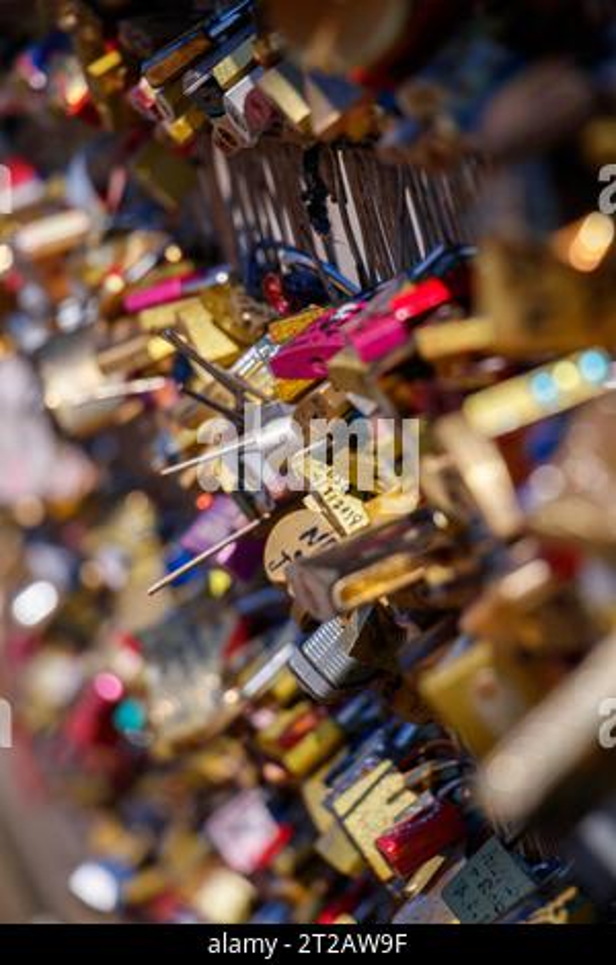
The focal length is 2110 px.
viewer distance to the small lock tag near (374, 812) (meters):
0.807
